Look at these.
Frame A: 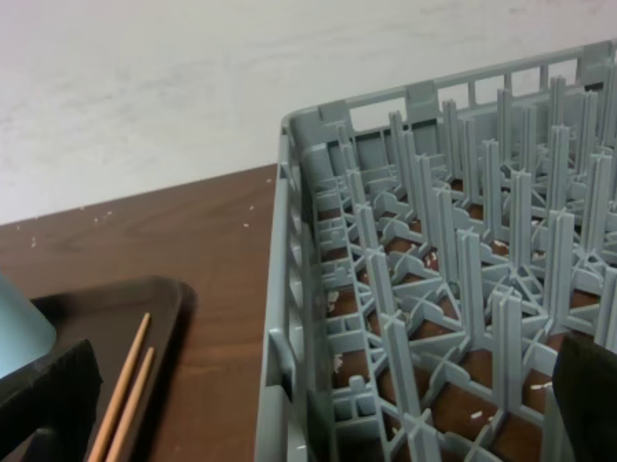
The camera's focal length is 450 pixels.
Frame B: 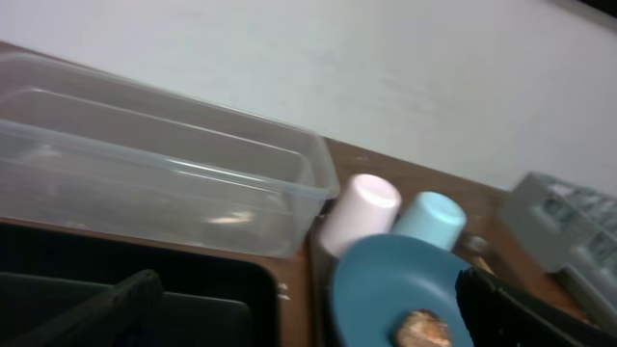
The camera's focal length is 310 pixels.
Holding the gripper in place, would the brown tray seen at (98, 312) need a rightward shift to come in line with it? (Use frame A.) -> Yes.
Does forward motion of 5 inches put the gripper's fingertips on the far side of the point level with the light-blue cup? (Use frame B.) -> No.
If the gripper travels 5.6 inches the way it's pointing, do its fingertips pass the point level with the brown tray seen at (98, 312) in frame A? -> No.
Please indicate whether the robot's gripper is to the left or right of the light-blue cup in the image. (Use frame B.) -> Left.
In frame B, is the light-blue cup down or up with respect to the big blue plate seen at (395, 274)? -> Up.
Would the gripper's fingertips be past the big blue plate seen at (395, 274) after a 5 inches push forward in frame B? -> No.
